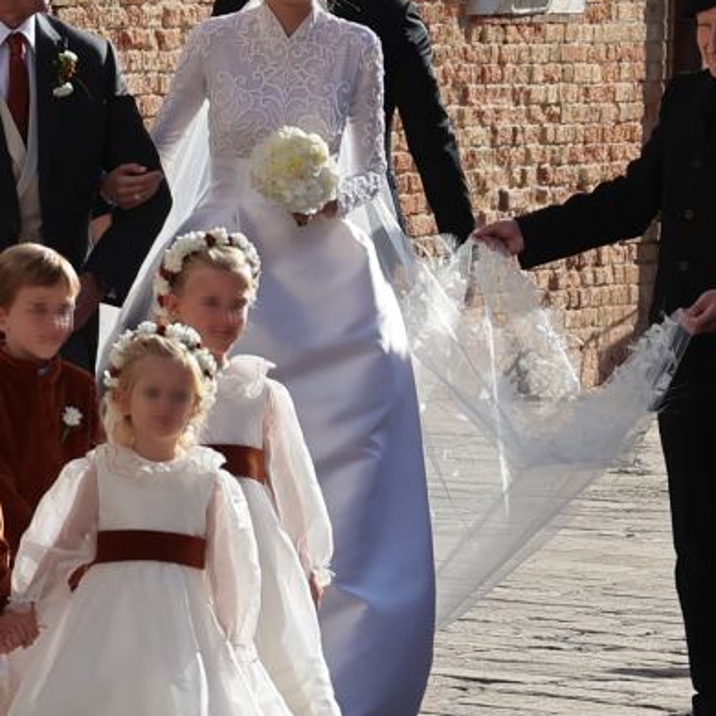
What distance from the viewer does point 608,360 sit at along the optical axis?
37964 millimetres

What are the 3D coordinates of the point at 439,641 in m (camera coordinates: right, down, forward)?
(0.22, 0.77, 20.97)

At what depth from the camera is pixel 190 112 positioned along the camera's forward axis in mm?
18192

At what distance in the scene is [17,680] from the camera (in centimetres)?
1537

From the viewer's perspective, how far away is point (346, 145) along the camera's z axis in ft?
59.2

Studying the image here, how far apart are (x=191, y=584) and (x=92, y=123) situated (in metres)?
2.64

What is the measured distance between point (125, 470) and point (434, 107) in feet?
13.4

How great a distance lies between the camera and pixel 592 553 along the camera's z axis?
25083 mm

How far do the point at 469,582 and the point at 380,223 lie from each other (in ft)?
2.85

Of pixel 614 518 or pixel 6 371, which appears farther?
pixel 614 518

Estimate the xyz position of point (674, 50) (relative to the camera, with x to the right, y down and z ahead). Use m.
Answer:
(1.56, -1.52, 38.19)

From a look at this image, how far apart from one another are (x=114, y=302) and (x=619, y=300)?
2051 cm

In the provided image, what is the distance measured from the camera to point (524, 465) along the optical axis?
59.1ft

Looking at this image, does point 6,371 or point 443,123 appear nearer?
point 6,371

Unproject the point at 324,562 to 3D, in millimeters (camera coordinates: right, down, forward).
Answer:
(-71, 427, 16101)

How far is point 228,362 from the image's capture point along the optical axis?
16.1 meters

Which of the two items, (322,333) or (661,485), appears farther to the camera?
(661,485)

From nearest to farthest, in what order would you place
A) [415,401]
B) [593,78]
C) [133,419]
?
[133,419], [415,401], [593,78]

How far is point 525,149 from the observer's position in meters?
36.0

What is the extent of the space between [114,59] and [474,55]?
17351mm

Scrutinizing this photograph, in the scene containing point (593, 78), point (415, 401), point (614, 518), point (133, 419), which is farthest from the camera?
point (593, 78)

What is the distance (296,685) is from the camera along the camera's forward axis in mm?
15848

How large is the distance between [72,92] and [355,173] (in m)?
0.98
